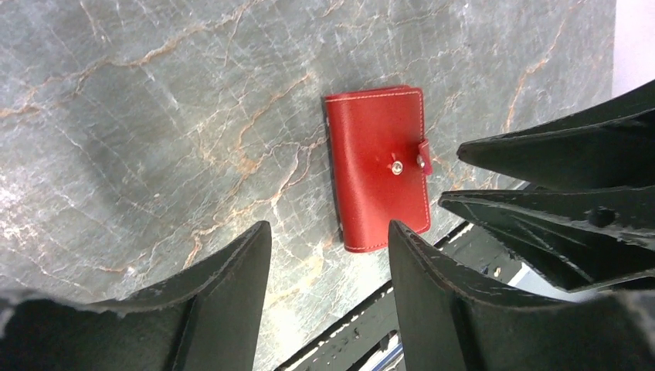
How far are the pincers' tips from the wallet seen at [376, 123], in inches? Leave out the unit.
3.7

